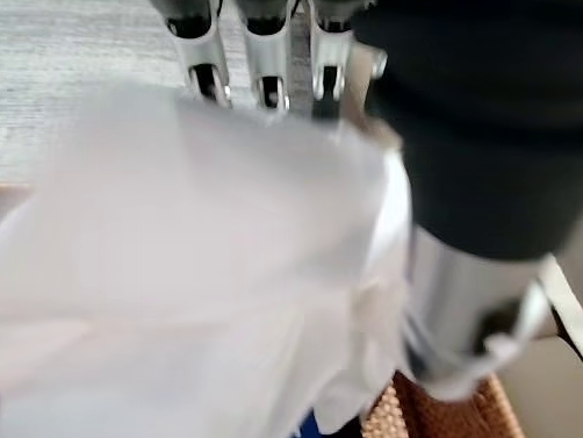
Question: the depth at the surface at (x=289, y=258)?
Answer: 14.3 centimetres.

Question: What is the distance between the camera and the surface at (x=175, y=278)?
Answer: 14.5 centimetres.

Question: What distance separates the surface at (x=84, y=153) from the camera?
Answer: 14.1 centimetres.

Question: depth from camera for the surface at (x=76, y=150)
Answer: 14.1 centimetres.

